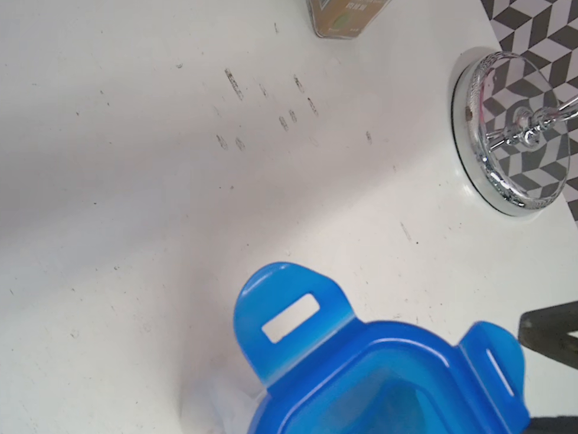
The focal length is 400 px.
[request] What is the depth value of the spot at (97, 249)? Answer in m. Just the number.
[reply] 0.21
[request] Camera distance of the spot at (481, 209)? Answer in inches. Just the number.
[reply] 16
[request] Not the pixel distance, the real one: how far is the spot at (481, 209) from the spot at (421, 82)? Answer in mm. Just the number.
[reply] 122
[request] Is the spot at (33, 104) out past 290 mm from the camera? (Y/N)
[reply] N
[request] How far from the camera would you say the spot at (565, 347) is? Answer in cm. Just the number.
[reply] 18
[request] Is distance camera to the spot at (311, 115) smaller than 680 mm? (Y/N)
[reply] Y
